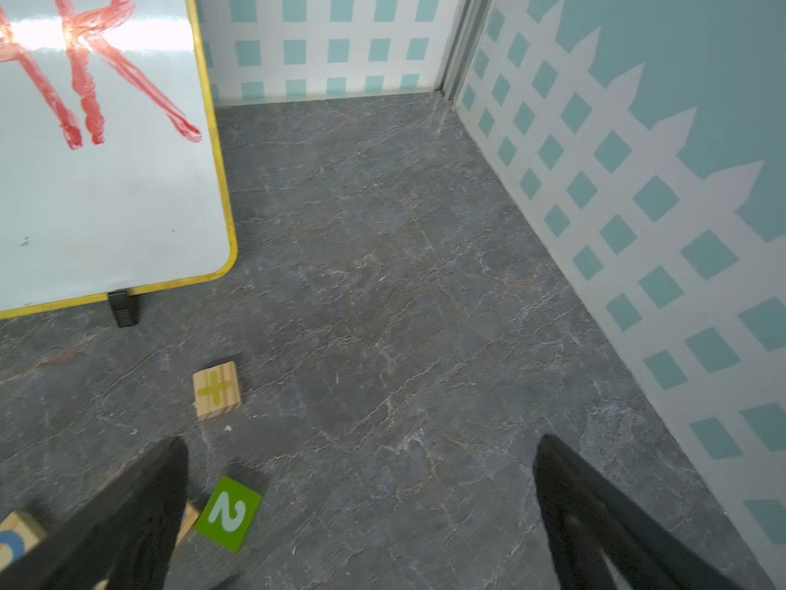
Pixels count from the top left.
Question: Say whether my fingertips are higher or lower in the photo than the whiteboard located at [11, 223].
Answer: lower

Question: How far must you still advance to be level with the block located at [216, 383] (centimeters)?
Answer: 13.3

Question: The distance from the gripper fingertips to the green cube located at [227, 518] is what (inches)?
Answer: 7.0

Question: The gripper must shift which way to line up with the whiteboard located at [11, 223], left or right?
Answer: left

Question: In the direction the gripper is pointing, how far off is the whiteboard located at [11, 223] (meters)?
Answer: 0.163

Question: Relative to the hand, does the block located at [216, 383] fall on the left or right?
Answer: left

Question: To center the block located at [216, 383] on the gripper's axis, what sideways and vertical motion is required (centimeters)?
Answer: 10.8 left, then 10.2 down

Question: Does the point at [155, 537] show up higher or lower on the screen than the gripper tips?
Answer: lower

